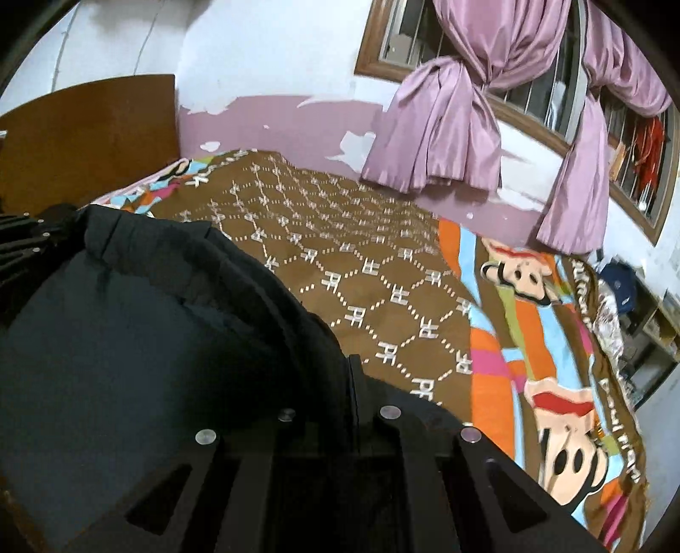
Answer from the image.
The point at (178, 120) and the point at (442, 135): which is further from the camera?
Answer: The point at (178, 120)
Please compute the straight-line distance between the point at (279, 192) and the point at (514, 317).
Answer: Approximately 685 millimetres
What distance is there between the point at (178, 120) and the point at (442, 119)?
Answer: Approximately 1204 millimetres
